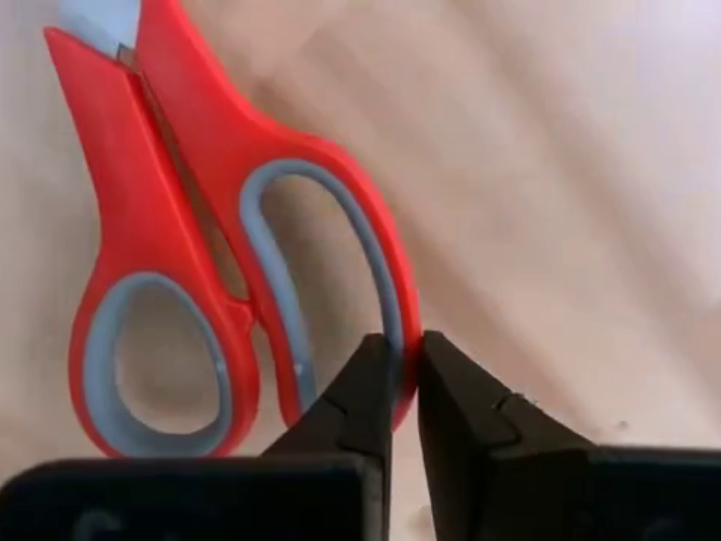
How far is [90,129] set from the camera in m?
0.09

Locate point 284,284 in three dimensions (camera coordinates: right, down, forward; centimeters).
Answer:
(-1.6, 0.3, 10.2)

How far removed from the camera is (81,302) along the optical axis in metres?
0.10

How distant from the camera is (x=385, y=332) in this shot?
0.10 meters

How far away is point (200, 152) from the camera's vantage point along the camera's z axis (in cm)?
9.4

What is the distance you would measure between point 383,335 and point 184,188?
0.169 feet

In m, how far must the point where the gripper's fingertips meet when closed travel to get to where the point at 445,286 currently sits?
0.02

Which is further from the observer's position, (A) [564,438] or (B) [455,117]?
(B) [455,117]

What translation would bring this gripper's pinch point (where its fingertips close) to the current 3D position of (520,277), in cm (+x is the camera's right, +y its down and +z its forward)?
(3.0, -1.7, 1.0)

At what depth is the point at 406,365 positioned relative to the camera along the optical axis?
3.84 inches

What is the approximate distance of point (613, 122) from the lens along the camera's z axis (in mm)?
112

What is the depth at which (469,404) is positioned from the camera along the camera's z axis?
0.07m

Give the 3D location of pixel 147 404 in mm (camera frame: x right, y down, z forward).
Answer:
(-51, 32, 116)

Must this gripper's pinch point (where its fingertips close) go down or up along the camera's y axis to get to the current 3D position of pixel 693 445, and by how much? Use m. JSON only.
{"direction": "down", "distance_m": 0.032}

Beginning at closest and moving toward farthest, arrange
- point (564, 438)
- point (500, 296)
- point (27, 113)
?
point (564, 438) → point (27, 113) → point (500, 296)

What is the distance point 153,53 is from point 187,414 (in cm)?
8.0

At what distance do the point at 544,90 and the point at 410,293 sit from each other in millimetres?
54

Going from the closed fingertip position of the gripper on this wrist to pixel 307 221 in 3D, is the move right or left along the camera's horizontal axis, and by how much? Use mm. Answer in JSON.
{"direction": "left", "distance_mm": 21}

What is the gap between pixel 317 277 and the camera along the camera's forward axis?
0.11m

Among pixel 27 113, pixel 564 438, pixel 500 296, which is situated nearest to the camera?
pixel 564 438

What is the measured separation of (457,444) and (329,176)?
5.4 cm

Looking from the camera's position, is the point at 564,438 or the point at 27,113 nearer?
the point at 564,438

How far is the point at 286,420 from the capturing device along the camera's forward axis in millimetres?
109

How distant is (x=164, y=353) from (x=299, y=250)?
0.130 feet

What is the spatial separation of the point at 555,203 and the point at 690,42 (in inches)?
1.78

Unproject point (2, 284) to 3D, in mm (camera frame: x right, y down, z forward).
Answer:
(-78, 3, 104)
